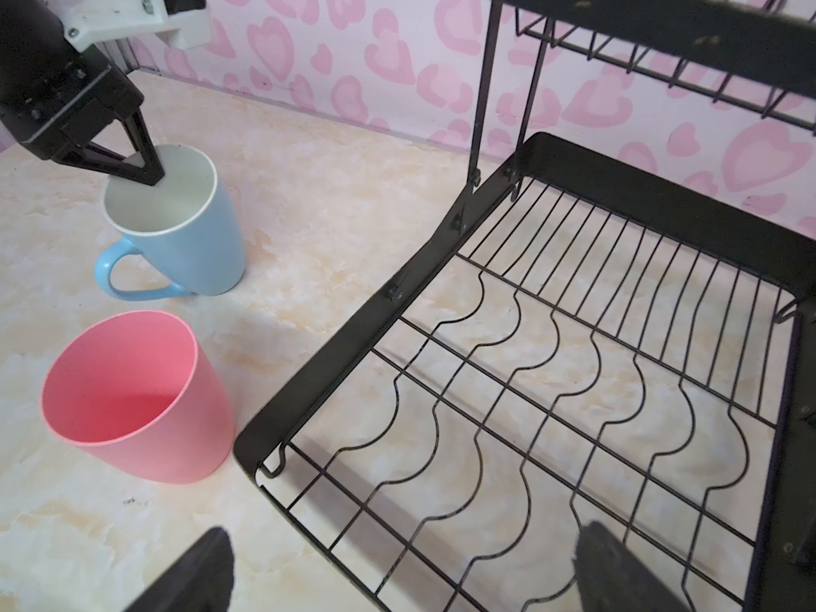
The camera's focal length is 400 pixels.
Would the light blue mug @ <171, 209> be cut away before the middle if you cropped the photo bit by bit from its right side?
No.
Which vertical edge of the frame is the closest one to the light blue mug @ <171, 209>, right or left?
Left.
